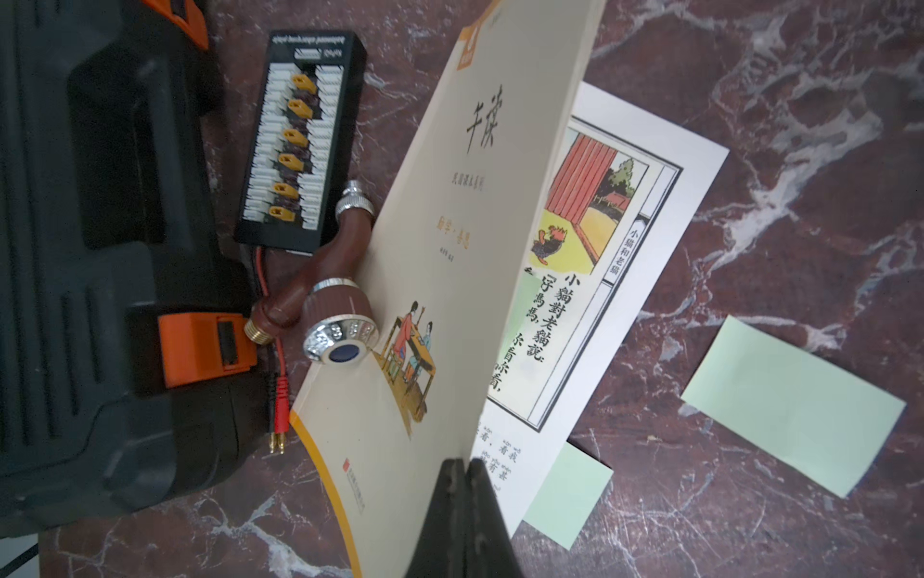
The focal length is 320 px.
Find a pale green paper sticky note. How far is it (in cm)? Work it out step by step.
Pixel: (790, 402)
Endpoints: (764, 450), (818, 358)
Size in pixels = √((818 − 764)² + (450 − 358)²) = 107 px
Real size ≈ 5.3 cm
Distance from the camera = focal length × real size ÷ size in pixels = 320 × 5.3 ÷ 107 = 15.9 cm
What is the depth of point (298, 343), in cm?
22.9
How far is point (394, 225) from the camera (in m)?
0.198
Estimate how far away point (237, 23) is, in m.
0.259
